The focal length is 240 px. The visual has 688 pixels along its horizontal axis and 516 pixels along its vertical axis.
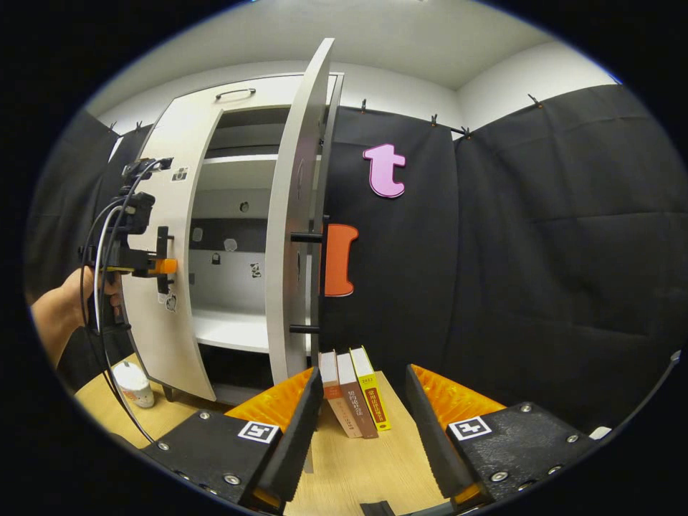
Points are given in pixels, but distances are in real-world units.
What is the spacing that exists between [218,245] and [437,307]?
46.3cm

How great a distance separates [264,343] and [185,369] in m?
0.14

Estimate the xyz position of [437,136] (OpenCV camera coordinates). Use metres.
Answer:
(0.230, -0.354, 0.472)

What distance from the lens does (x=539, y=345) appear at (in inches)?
10.47

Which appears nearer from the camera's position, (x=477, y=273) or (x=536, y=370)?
(x=536, y=370)

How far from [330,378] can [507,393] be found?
37.5 centimetres

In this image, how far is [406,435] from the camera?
0.779ft

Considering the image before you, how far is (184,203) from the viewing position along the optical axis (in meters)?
0.21

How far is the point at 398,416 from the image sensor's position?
0.950 ft

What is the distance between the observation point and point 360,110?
1.481 ft

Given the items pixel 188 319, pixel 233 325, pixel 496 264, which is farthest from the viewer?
pixel 496 264

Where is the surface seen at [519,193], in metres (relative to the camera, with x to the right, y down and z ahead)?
(0.341, -0.147, 0.336)

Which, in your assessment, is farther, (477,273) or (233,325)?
(477,273)

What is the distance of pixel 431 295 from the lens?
0.47m

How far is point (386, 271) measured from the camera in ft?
1.54

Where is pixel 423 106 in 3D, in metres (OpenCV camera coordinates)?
(0.236, -0.541, 0.535)

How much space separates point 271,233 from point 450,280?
18.42 inches

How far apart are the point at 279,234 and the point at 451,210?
47.6 cm

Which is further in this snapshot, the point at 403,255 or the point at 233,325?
the point at 403,255

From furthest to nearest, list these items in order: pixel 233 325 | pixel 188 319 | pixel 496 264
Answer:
pixel 496 264 > pixel 233 325 > pixel 188 319

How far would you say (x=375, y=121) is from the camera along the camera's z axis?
18.03 inches

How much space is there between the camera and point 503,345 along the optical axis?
343 millimetres

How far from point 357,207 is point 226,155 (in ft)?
0.92
